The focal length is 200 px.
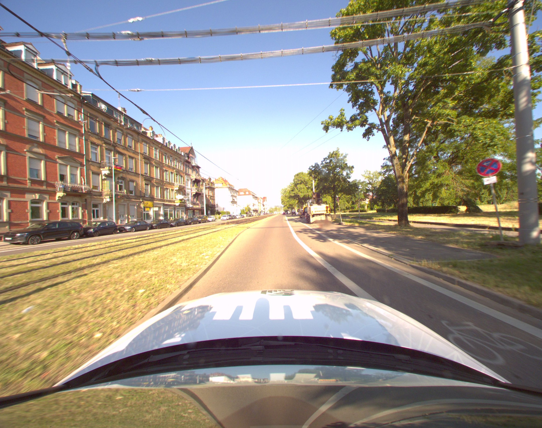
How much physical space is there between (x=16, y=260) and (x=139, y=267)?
21.1 feet

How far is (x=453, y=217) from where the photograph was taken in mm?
16969

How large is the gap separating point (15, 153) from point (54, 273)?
2224 centimetres

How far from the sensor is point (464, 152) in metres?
18.3

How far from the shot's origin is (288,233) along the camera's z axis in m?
15.4

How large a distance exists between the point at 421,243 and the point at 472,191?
15.2 metres

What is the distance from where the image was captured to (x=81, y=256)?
7.58 metres

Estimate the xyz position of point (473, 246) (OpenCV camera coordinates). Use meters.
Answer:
(6.94, 1.17, 7.10)

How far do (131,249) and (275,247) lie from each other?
21.2 feet

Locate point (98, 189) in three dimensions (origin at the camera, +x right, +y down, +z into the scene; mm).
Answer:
(-22392, -2988, 25805)

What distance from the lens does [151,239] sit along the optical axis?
1287cm

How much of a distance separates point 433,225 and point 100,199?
3555 centimetres

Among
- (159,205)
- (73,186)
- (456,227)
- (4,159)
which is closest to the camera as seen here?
(456,227)

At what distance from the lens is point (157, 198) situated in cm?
3782

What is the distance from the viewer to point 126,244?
1094 cm

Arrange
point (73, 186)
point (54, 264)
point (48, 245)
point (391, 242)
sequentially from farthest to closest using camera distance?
point (73, 186), point (48, 245), point (391, 242), point (54, 264)

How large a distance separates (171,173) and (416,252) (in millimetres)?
45958

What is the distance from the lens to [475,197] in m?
20.5

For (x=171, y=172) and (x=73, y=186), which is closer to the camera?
(x=73, y=186)

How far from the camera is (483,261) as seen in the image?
17.3ft

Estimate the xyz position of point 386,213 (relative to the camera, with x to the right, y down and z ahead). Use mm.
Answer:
(17225, 163, 31407)

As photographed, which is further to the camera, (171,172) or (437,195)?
(171,172)

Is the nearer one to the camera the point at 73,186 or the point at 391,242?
the point at 391,242
